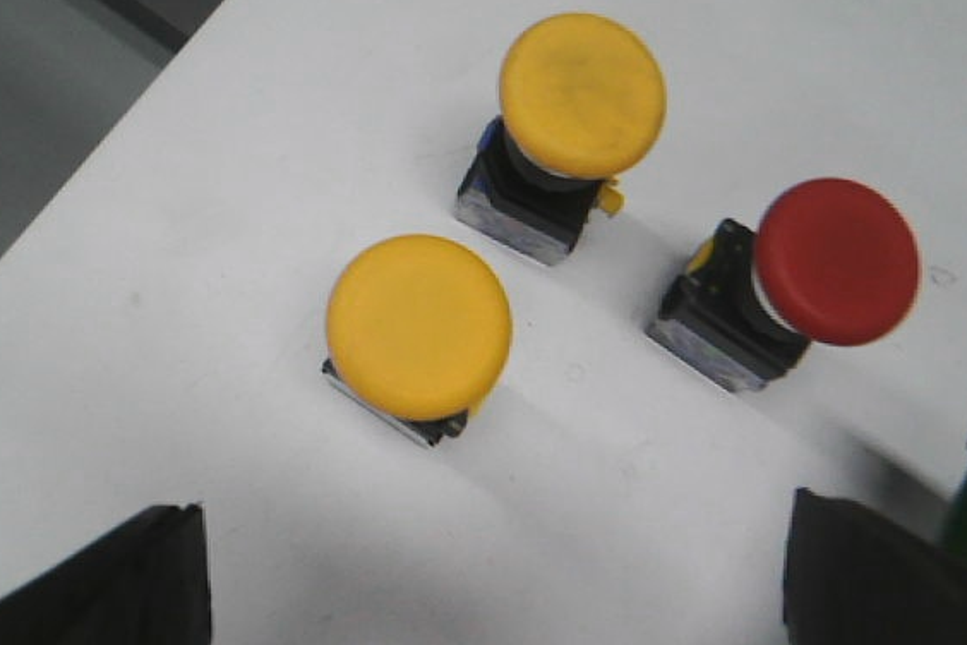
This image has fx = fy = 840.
Q1. If you traced a finger across the picture starting from its right side, would it hit the red button located at (835, 254) after the yellow button located at (417, 307)?
A) no
B) yes
A1. A

Q2. If this picture were rotated 180 degrees, would the yellow button located at (417, 307) end up to the left or right of the red button located at (835, 254)?
A) right
B) left
A2. A

